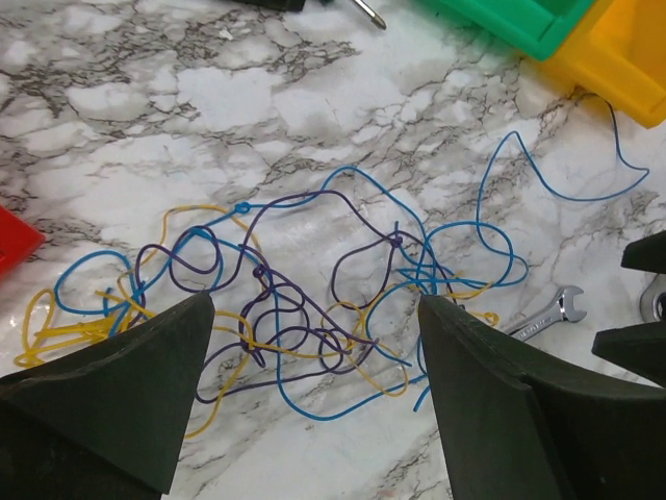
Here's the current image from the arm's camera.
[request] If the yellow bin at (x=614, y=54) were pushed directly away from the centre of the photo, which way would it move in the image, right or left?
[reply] right
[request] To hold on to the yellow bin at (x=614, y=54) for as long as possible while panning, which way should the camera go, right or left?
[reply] right
